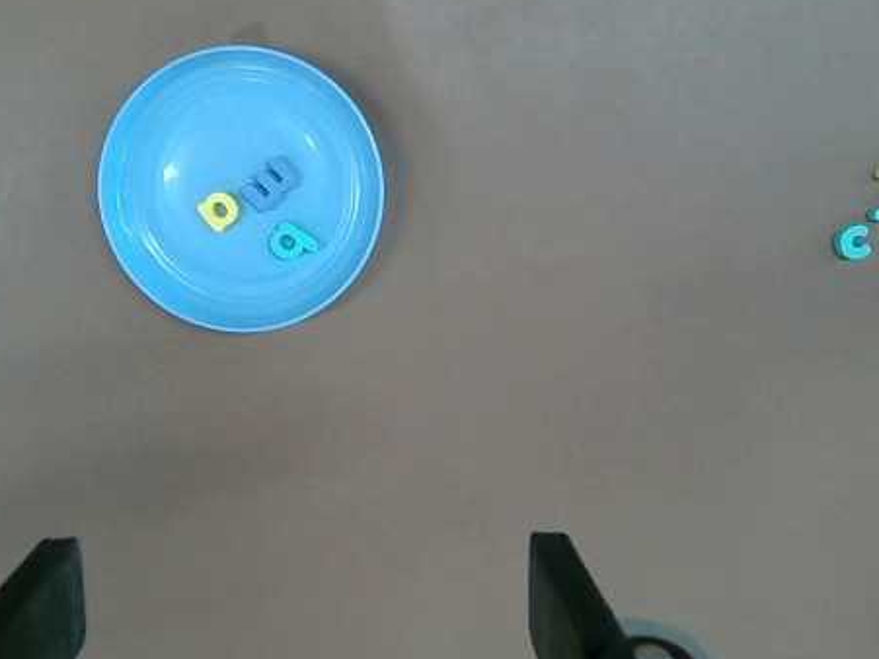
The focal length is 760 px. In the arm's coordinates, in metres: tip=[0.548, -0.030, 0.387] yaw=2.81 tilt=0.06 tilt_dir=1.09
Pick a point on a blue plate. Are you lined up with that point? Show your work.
Blue plate: at (197, 143)
Going straight down, the gripper lands at: (347, 272)
Gap right in the image ~ -0.105 m
Gap up in the image ~ 0.092 m
Image right, in the arm's axes = (cos(yaw), sin(yaw)) = (cos(2.81), sin(2.81)) = (-0.946, 0.326)
Image up, in the arm's axes = (-sin(yaw), cos(yaw)) = (-0.326, -0.946)
Move = gap right * image right + gap up * image up = -0.105 * (-0.946, 0.326) + 0.092 * (-0.326, -0.946) = (0.069, -0.121) m
Goal = tip + move = (0.548, -0.030) + (0.069, -0.121) = (0.617, -0.151) m
Length of the move = sqrt(0.069**2 + (-0.121)**2) = 0.139 m
Lined up (within 0.02 m)? 0.139 >= 0.02, so no
